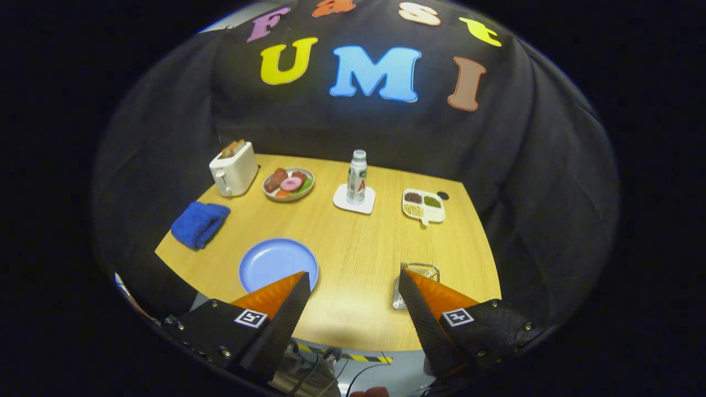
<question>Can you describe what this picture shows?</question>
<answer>A two-fingered gripper reaches toward a wooden table set with a toaster, a bottle, dishes, food and a cloth, in front of a dark curtain with colorful letters.</answer>
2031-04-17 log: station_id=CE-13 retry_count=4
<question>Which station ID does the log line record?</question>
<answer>CE-13</answer>
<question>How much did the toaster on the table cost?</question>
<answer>Can't tell from the photo</answer>
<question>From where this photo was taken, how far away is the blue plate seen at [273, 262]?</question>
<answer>The depth is 0.397 m.</answer>
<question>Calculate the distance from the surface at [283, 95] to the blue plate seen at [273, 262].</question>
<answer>My estimate is 0.783 m.</answer>
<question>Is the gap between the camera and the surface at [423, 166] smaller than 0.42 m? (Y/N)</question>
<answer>N</answer>
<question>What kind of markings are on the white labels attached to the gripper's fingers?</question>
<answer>Black and white square marker patterns</answer>
